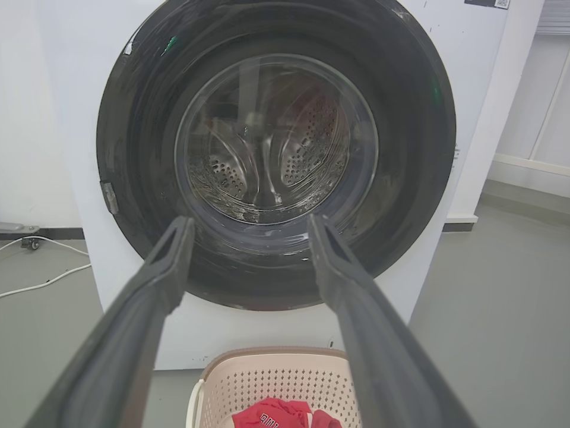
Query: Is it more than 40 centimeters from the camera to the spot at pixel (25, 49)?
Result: Yes
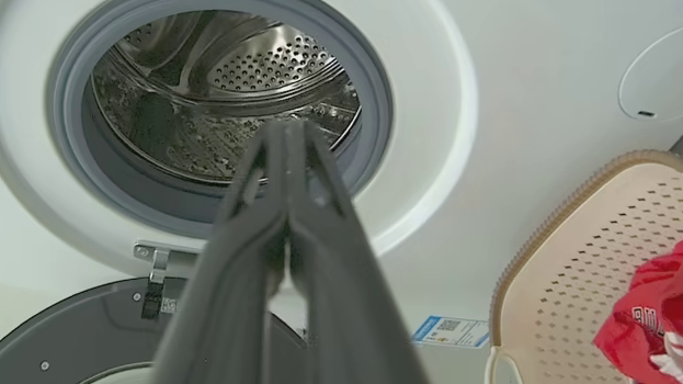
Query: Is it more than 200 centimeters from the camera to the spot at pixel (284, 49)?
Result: No
